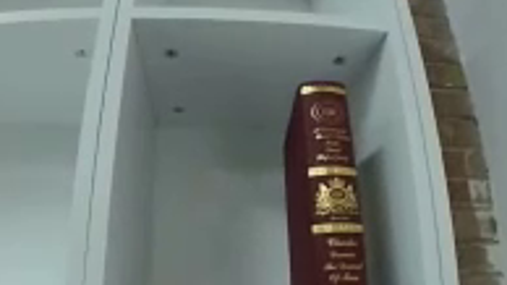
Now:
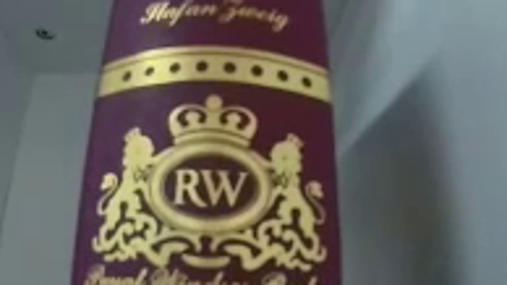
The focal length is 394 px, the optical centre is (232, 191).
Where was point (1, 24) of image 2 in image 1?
[154, 104]
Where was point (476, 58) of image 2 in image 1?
[395, 152]
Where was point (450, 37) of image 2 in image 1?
[388, 142]
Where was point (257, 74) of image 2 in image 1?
[347, 173]
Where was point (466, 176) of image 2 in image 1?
[392, 187]
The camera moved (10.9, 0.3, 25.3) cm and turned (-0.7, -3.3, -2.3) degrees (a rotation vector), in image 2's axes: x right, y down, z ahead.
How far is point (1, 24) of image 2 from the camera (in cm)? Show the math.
Match in image 1: (154, 104)
Lens distortion: too large to triangulate
Estimated depth ~ 26.5 cm
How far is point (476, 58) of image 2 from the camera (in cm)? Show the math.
Match in image 1: (395, 152)
Lens distortion: too large to triangulate
Estimated depth ~ 9.9 cm
